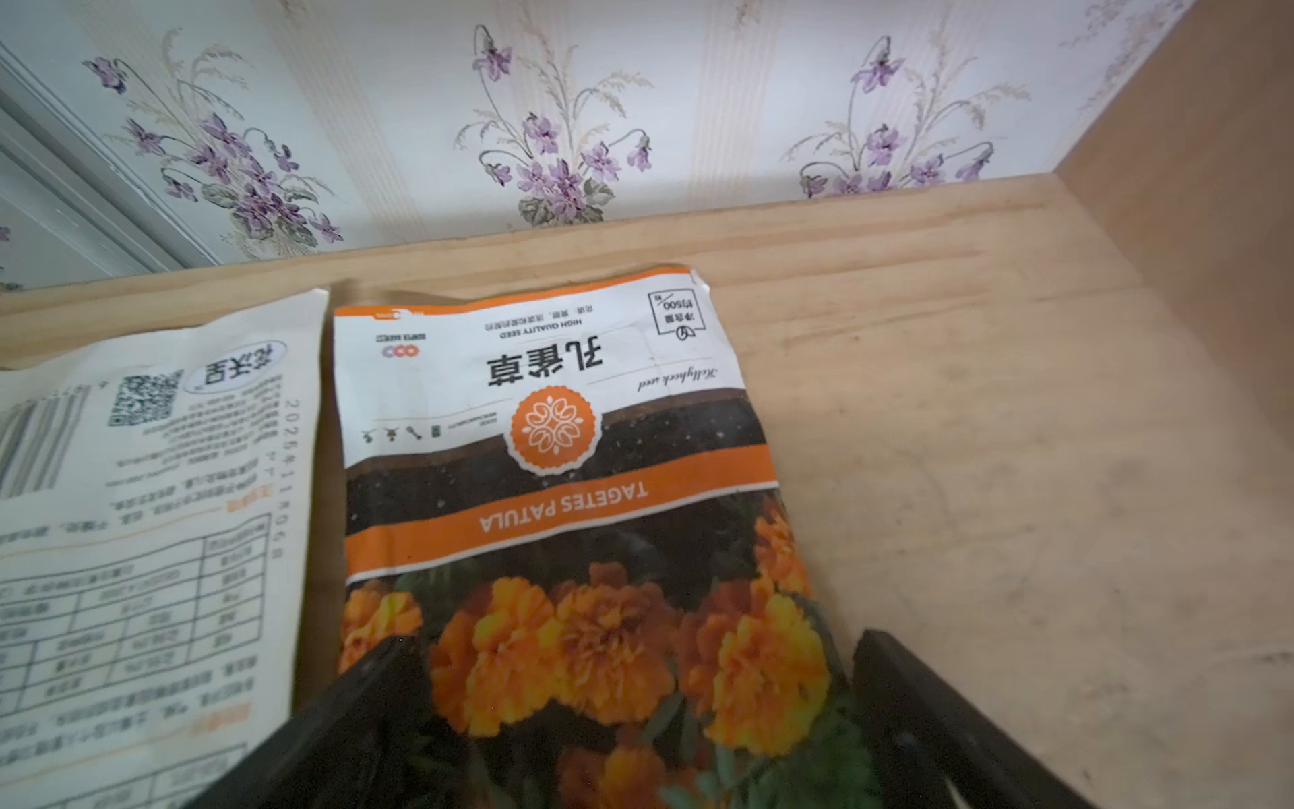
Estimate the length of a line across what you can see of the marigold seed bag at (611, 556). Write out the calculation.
True span ≈ 9.6 cm
Edges: (349, 591), (792, 533)
Span in pixels = sqrt((792 - 349)^2 + (591 - 533)^2) = 447 px
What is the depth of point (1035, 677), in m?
0.097
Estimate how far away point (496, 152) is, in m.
0.285
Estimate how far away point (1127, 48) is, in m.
0.216
